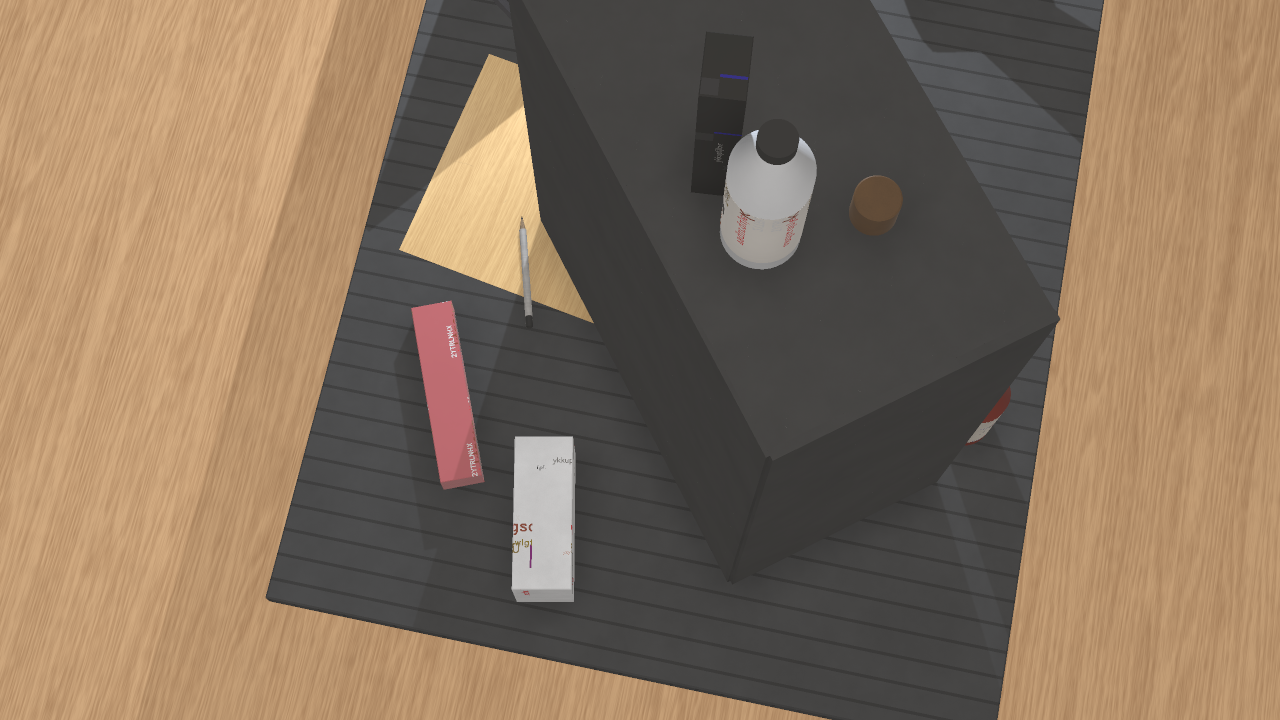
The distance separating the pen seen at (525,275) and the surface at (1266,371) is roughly 4.5 ft.
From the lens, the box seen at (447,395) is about 6.5 ft away.
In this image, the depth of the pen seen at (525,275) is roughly 6.7 ft.
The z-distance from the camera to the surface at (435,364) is 6.5 ft.
